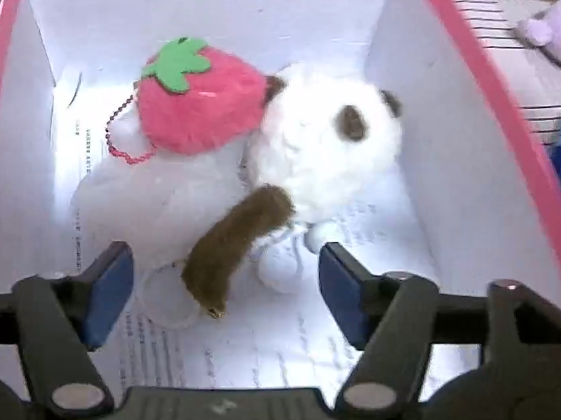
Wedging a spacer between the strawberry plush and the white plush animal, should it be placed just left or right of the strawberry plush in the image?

Right.

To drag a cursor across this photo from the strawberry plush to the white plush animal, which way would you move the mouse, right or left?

Right.

